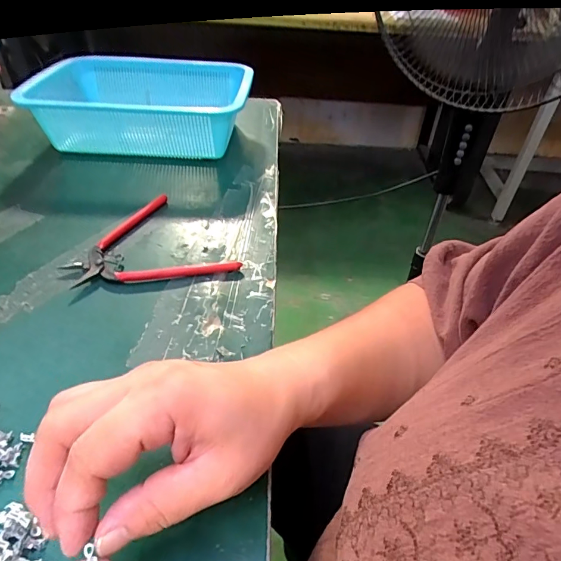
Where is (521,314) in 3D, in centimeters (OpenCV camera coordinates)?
(11.6, 1.6, 20.2)

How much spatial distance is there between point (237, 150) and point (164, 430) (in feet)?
1.50

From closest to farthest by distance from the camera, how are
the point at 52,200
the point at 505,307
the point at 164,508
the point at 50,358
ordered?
the point at 164,508, the point at 505,307, the point at 50,358, the point at 52,200

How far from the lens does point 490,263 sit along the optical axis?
0.823 ft

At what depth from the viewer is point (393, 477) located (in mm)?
172

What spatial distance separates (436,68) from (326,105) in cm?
151.4

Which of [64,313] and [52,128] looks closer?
[64,313]

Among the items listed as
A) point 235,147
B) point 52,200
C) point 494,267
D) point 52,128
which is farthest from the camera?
point 235,147

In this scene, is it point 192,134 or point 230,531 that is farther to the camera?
point 192,134

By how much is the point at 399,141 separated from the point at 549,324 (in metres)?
2.48

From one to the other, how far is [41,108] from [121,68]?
0.567 ft

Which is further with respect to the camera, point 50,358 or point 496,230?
point 496,230

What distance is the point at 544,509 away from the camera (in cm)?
12.6

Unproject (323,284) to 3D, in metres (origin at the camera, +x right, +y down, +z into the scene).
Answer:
(0.150, 0.016, 1.488)

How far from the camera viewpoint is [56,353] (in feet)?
1.00

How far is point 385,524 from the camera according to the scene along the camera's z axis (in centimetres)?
16.3

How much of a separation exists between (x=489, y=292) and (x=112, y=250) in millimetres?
315

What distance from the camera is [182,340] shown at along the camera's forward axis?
0.32 meters

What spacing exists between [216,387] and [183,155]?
0.41 meters

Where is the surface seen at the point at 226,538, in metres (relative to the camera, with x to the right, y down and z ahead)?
(-0.028, 0.132, 0.217)

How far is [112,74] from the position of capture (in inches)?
23.87

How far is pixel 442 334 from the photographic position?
0.29 metres

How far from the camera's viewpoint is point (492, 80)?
66.6 centimetres
